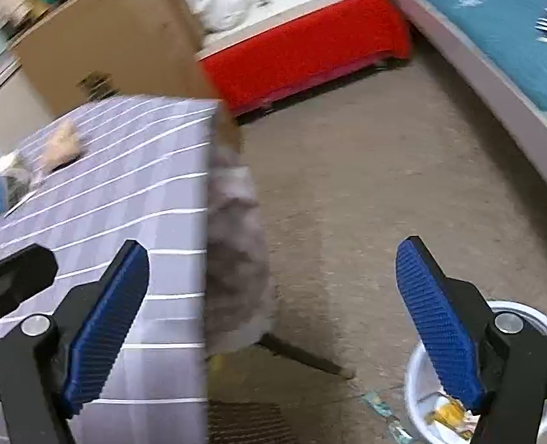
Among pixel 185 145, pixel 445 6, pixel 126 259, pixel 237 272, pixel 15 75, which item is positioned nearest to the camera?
pixel 126 259

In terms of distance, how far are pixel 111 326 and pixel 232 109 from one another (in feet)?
5.196

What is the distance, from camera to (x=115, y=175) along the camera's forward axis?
339 mm

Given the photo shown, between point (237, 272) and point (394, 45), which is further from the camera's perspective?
point (394, 45)

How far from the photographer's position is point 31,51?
39.52 inches

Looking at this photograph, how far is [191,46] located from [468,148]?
40.52 inches

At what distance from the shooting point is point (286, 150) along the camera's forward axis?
1.453 meters

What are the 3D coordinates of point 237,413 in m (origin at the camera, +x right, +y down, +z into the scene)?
(-0.045, 0.252, 0.479)

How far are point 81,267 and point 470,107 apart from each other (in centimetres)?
128.0

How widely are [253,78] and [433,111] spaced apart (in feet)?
2.282

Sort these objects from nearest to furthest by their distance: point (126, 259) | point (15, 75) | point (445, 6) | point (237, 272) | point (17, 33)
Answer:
point (126, 259) → point (237, 272) → point (445, 6) → point (15, 75) → point (17, 33)

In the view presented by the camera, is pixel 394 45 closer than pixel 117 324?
No

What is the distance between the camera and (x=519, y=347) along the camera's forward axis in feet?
0.224

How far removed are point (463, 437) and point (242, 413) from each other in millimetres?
435

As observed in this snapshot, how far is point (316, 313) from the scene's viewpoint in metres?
0.992

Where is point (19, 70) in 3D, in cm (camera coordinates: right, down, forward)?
(-84.6, -45.5, 106.3)

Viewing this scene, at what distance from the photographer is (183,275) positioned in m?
0.242

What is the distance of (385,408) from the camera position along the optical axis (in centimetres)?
76.6

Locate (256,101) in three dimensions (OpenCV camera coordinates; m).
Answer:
(-0.068, -0.486, 1.572)

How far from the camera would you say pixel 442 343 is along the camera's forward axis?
0.084 metres

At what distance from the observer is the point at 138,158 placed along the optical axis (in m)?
0.339

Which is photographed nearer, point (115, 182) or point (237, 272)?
point (115, 182)

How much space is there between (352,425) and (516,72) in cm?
77.9
